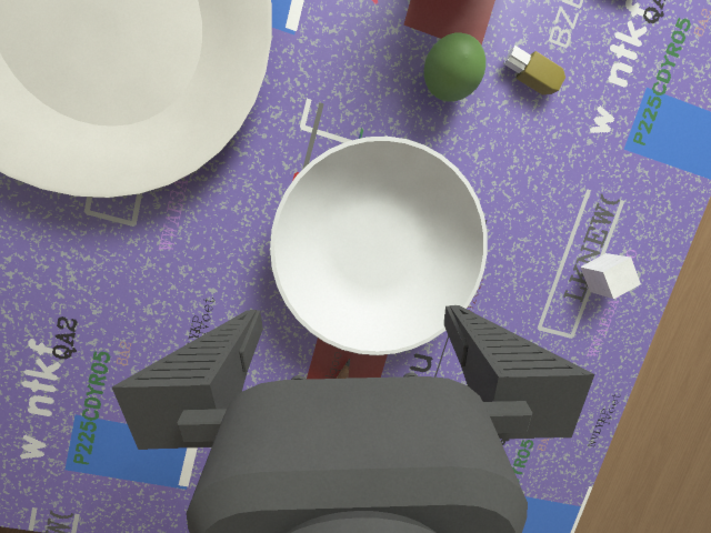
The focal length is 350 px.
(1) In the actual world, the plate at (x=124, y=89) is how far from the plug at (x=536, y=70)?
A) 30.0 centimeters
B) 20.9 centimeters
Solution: A
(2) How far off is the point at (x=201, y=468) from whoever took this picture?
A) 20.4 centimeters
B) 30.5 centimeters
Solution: B
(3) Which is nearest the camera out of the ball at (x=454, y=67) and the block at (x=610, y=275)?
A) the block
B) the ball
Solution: B
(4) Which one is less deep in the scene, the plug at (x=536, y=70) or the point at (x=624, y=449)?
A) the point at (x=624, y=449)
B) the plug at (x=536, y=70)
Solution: B
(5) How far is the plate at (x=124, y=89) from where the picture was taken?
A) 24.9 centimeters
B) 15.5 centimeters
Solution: A
